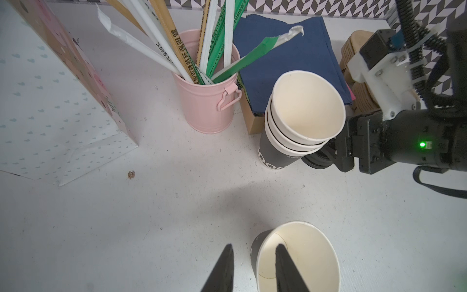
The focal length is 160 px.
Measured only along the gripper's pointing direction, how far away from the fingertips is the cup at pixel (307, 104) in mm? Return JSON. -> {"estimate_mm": 154}
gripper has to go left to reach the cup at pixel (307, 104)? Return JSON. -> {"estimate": false}
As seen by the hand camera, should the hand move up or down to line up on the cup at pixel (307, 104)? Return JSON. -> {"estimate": "up"}
